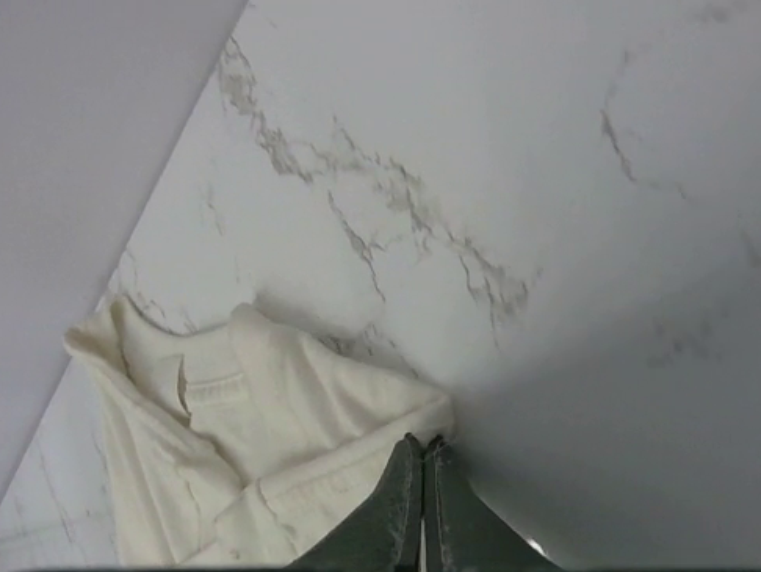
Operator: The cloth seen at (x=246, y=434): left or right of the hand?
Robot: It's left for the cloth seen at (x=246, y=434).
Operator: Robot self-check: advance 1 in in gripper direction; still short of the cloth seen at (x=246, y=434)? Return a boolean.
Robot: true
